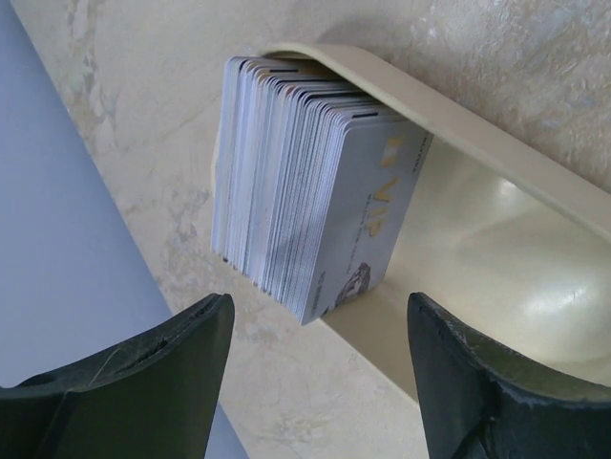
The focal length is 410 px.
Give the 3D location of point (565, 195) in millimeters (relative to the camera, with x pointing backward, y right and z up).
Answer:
(-110, 74, 10)

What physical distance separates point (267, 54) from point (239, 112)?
2.4 cm

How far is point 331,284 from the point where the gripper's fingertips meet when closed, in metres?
0.021

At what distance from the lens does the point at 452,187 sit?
0.166 meters

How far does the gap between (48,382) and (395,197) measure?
0.427ft

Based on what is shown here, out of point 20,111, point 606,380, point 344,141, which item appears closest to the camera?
point 344,141

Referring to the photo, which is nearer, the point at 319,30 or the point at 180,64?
the point at 319,30

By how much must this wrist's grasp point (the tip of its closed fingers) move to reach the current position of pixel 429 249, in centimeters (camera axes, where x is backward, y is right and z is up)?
(-3.5, 5.1, 1.8)

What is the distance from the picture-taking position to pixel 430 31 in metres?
0.151

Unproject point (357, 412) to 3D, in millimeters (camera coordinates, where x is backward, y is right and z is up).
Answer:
(-256, 33, -116)

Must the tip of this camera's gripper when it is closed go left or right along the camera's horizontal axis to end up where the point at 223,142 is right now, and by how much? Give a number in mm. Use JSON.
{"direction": "left", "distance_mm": 35}

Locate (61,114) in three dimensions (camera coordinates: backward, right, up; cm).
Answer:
(-39.4, -22.3, 10.5)

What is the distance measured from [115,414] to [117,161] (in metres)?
0.296

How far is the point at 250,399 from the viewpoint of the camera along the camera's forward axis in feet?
1.094

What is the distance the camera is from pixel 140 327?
0.395m

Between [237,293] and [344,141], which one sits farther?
[237,293]

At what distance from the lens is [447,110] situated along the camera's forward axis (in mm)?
134

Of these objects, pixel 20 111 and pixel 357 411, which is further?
pixel 20 111

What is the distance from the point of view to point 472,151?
114 mm

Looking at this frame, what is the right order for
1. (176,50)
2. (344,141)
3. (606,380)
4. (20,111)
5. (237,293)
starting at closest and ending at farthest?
(344,141) < (606,380) < (176,50) < (237,293) < (20,111)

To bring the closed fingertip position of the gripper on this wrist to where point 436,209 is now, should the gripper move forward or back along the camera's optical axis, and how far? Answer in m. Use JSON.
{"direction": "forward", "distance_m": 0.026}

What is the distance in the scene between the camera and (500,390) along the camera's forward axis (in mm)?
64

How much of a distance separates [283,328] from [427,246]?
12.8 cm

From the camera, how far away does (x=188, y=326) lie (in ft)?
0.355

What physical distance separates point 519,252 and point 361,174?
74mm

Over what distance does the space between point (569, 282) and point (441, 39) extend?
0.342 feet

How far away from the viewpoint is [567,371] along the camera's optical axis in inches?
6.26
